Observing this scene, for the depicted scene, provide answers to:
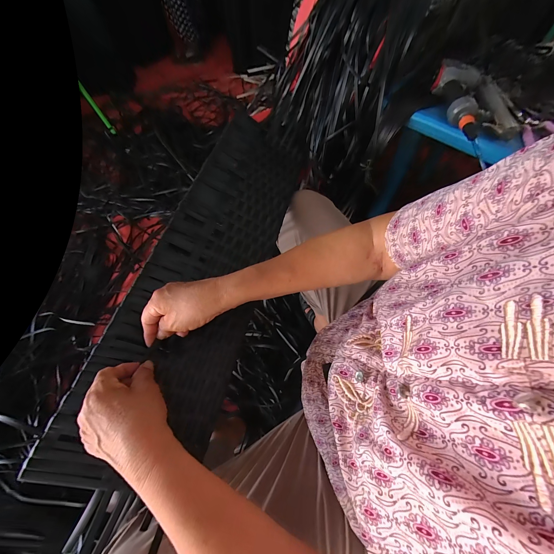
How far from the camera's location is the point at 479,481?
131 millimetres

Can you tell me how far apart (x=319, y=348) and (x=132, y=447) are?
0.832 ft

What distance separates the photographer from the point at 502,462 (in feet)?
0.41

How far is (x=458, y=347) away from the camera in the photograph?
0.511 ft

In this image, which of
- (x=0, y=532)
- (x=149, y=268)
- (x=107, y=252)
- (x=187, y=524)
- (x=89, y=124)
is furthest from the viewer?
(x=89, y=124)

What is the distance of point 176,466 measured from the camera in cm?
22.2

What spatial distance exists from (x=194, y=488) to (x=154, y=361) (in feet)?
0.55

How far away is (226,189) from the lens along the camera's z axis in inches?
18.27

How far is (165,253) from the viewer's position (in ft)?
1.24

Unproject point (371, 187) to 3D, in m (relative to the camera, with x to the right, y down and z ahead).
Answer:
(0.305, -0.291, 0.776)

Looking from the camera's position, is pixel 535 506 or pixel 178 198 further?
pixel 178 198

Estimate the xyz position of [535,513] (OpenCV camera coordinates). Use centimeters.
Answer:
(11.8, 10.9, 10.9)

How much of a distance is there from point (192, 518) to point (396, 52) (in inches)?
33.95

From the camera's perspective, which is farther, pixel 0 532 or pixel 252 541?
pixel 0 532

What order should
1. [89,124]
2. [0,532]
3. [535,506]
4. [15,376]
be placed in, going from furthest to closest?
[89,124]
[15,376]
[0,532]
[535,506]

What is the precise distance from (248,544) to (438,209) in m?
0.35

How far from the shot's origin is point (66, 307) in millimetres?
857

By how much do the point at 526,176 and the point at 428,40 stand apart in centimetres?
64.5

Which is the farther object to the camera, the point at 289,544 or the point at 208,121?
the point at 208,121

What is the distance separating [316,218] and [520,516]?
49.6 centimetres

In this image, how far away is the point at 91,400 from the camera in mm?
239

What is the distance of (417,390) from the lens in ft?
0.57

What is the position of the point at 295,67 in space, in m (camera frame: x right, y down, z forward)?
(0.059, -0.661, 0.757)
